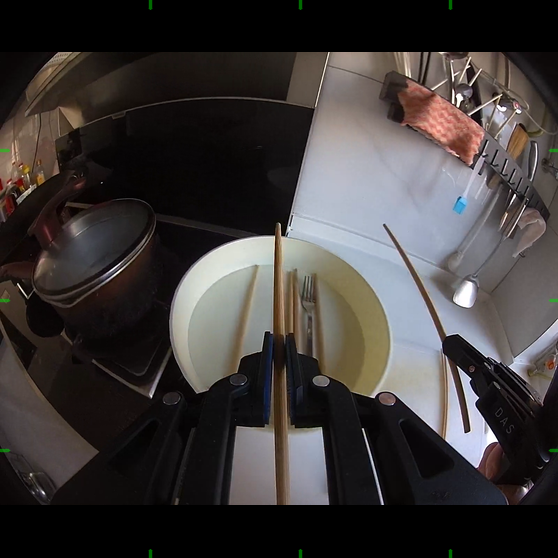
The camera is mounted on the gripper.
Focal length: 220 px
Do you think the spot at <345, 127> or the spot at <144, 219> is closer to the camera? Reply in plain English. It looks like the spot at <144, 219> is nearer.
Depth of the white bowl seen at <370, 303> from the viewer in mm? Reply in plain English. It's roughly 310 millimeters from the lens.
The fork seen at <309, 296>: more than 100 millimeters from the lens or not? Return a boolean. True
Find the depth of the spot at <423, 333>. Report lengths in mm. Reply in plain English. Close to 365 millimeters.
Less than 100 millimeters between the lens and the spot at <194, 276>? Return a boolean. False
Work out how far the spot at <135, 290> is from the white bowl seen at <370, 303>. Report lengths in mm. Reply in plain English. The distance is about 321 millimeters.
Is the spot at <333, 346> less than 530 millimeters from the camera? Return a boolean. True
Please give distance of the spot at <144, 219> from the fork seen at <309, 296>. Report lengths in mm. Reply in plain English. 270 millimeters
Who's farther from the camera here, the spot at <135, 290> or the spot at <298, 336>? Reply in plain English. I'd go with the spot at <298, 336>.
